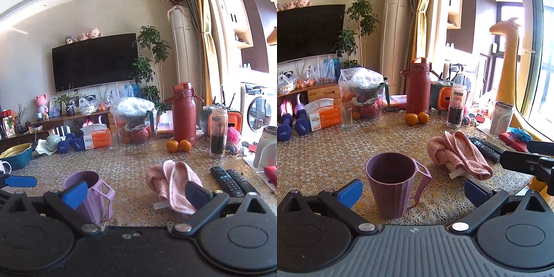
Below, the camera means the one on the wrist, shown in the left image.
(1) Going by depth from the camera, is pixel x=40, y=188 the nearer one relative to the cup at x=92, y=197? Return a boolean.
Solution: false
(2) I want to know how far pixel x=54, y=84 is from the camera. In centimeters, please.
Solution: approx. 192.5 cm
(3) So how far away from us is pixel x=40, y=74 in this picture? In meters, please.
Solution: approx. 1.894 m
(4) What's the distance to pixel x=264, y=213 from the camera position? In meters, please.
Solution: approx. 0.054 m
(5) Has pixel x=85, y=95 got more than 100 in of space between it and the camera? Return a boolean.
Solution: false
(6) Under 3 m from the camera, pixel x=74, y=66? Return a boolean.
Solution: true
